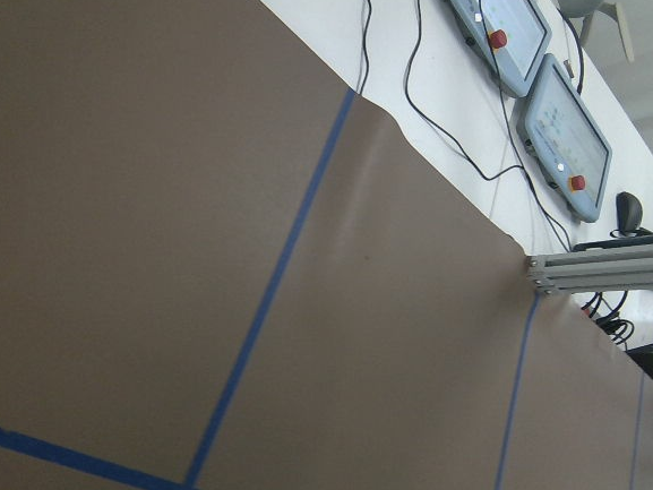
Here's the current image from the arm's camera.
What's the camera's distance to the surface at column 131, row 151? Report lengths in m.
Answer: It's 0.382m away.
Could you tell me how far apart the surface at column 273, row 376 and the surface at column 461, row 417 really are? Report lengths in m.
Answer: approx 0.267m
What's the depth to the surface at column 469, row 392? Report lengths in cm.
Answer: Somewhere near 61.5cm.
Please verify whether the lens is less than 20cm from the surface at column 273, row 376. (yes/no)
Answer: no
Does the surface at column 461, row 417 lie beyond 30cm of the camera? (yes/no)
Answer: yes
